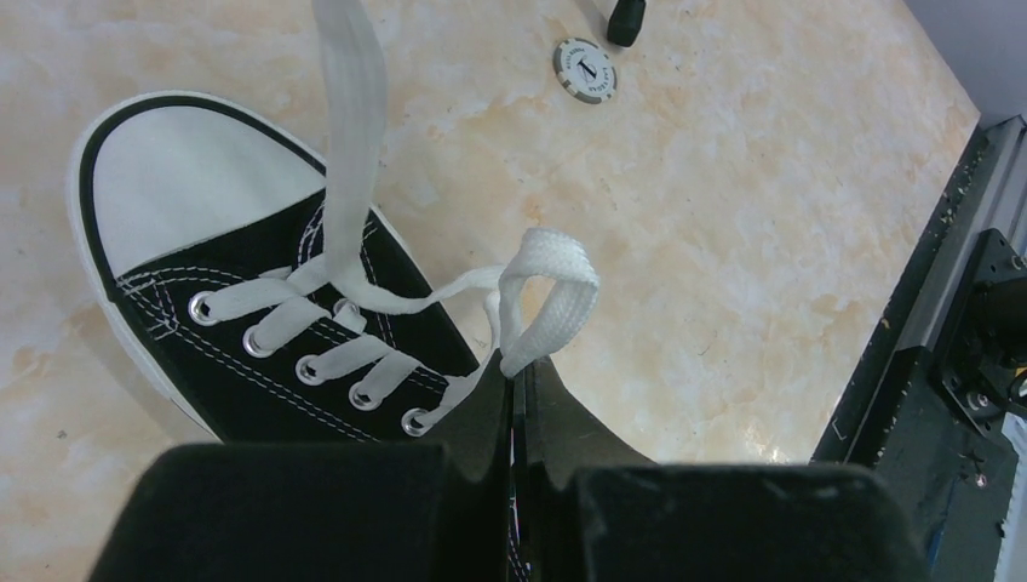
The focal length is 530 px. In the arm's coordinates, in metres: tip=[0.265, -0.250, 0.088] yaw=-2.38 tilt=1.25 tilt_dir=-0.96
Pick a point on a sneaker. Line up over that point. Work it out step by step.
Sneaker: at (254, 275)
Where the gripper would land: (445, 394)
Error right in the picture ~ -0.073 m
Error up in the picture ~ 0.024 m
Picture right, in the arm's axes = (cos(yaw), sin(yaw)) = (cos(-2.38), sin(-2.38)) = (-0.724, -0.690)
Picture up, in the arm's axes = (-sin(yaw), cos(yaw)) = (0.690, -0.724)
Move = error right * picture right + error up * picture up = -0.073 * (-0.724, -0.690) + 0.024 * (0.690, -0.724) = (0.069, 0.033) m
New position = tip + move = (0.265, -0.250) + (0.069, 0.033) = (0.334, -0.217) m
Distance to move = sqrt(0.069**2 + 0.033**2) = 0.076 m
Already lined up (within 0.02 m)? 0.076 >= 0.02, so no
